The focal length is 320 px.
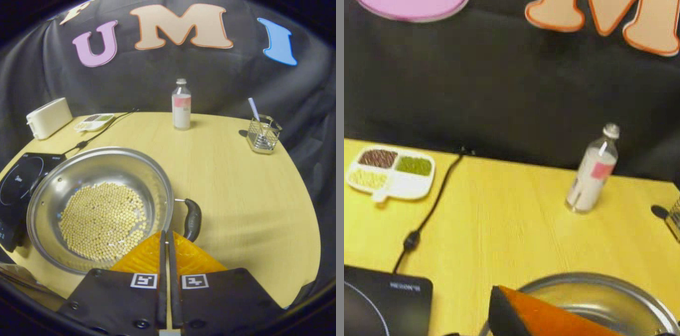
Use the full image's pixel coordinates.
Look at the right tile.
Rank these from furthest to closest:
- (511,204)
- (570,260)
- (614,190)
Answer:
(614,190), (511,204), (570,260)

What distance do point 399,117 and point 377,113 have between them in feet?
0.16

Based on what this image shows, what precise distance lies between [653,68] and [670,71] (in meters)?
0.05

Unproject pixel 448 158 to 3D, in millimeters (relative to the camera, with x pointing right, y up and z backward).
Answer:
(-139, 23, -685)

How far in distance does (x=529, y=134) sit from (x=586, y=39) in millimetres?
255

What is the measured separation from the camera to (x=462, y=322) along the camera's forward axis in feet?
1.10

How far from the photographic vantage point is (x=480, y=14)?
1.667 ft

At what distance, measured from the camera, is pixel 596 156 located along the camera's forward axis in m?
0.57

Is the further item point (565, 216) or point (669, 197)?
point (669, 197)

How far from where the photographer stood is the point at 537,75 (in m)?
0.59

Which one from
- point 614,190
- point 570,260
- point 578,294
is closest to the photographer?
point 578,294

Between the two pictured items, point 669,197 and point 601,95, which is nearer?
point 601,95

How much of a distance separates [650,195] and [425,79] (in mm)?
623

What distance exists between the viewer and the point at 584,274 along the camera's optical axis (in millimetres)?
360

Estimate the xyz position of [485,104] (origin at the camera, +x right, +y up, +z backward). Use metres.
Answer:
(-0.049, 0.144, -0.624)

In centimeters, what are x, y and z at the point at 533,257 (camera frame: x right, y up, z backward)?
(3.9, -15.5, -47.9)

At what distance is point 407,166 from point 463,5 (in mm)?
364

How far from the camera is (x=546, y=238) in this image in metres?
0.53

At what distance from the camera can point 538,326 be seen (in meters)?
0.11

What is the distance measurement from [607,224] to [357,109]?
0.59 metres

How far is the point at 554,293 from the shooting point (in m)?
0.35

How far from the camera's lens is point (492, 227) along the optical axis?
52.0 centimetres

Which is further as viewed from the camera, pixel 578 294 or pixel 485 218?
pixel 485 218
